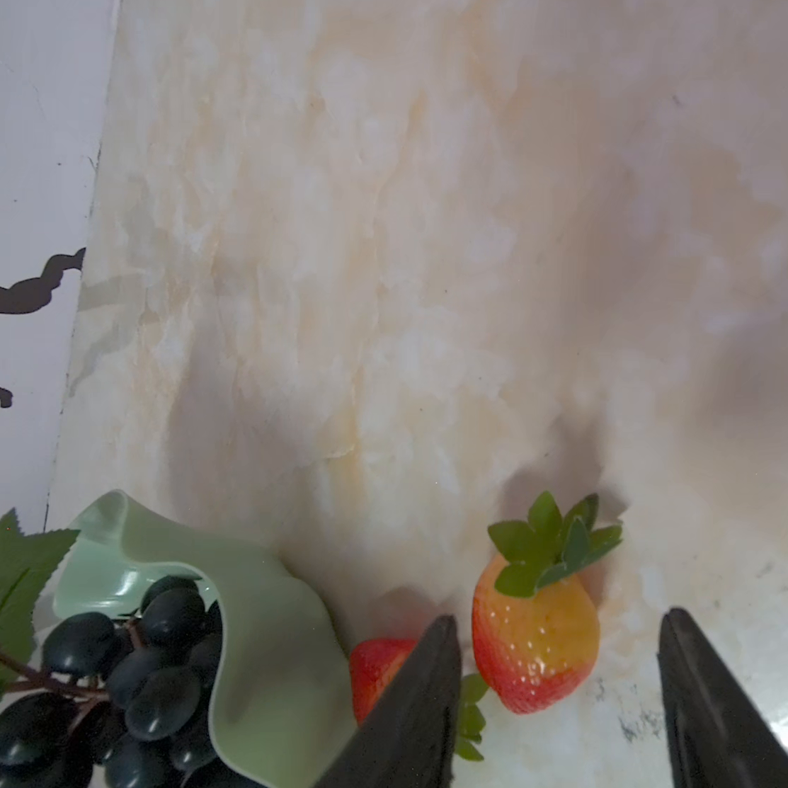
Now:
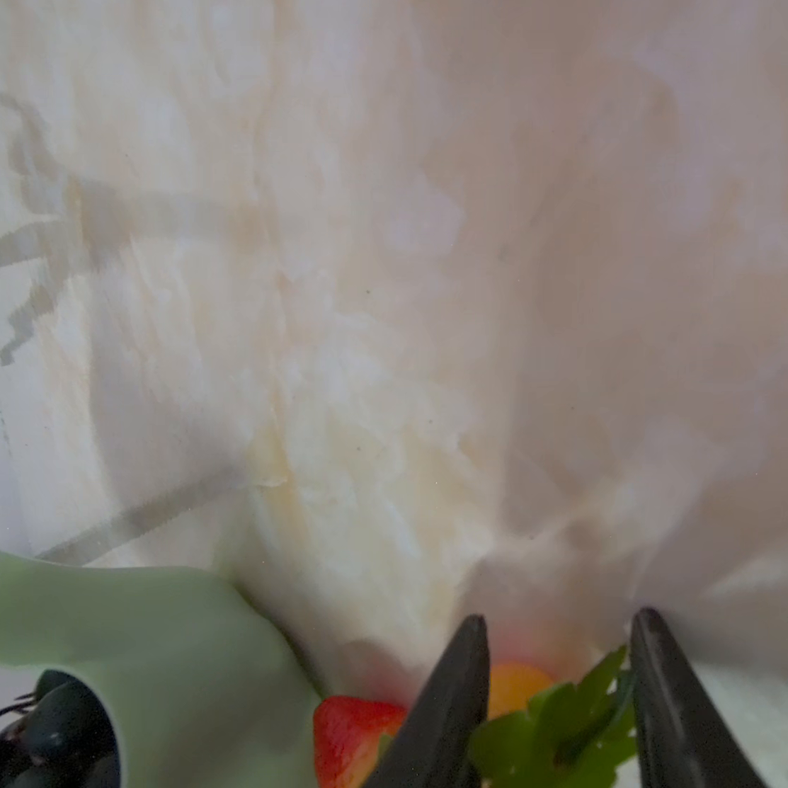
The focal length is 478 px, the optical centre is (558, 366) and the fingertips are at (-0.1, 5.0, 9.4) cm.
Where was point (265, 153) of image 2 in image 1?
[385, 206]
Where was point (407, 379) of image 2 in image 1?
[466, 350]
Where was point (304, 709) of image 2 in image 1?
[336, 657]
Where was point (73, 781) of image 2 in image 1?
[177, 657]
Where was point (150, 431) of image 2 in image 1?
[228, 428]
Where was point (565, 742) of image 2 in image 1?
[561, 548]
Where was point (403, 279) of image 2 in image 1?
[471, 280]
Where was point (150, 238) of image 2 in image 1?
[275, 266]
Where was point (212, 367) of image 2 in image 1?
[305, 361]
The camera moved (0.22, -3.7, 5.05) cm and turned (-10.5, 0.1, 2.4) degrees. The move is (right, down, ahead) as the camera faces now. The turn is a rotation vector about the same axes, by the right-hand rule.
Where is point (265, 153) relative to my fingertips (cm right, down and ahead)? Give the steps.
In image 1: (385, 206)
Lens distortion: small
Without the rotation = (385, 206) rotated by (10.5, -0.1, -2.4) degrees = (361, 109)
Shift in x = 361 - 265 = 96 px
Pixels from centre = 361 - 558 = -197 px
Depth = (focal length * move right - pixels from centre * move ahead) / shift = (478 * 0.22 - (-197) * 5.05) / 96 = (105.16 - (-994.85)) / 96 = 1100.01 / 96 = 11.5 cm
Right of the camera ≈ -7.0 cm
Down from the camera ≈ -4.8 cm
Offset = (right, down, depth) - fingertips = (-7.0, -4.8, 11.5) - (-0.1, 5.0, 9.4) = (-6.9, -9.8, 2.1) cm
Is that point where the fingertips would close? no
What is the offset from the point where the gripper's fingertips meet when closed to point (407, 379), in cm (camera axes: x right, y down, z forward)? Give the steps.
In image 1: (466, 350)
Lens distortion: small
Without the rotation = (466, 350) rotated by (10.5, -0.1, -2.4) degrees = (461, 265)
Shift in y = 265 - 379 = -114 px
Pixels from centre = 265 - 366 = -101 px
Depth = (focal length * move down - pixels from centre * move ahead) / shift = (478 * (-3.7) - (-101) * 5.05) / (-114) = (-1768.6 - (-510.05)) / (-114) = -1258.55 / (-114) = 11.0 cm
Right of the camera = (x - centre x) * depth / focal length = (407 - 558) * 11.0 / 478 = -3.5 cm
Down from the camera = (y - centre y) * depth / focal length = (379 - 366) * 11.0 / 478 = 0.3 cm
Offset = (right, down, depth) - fingertips = (-3.5, 0.3, 11.0) - (-0.1, 5.0, 9.4) = (-3.4, -4.7, 1.6) cm
Is that point where the fingertips would close? no
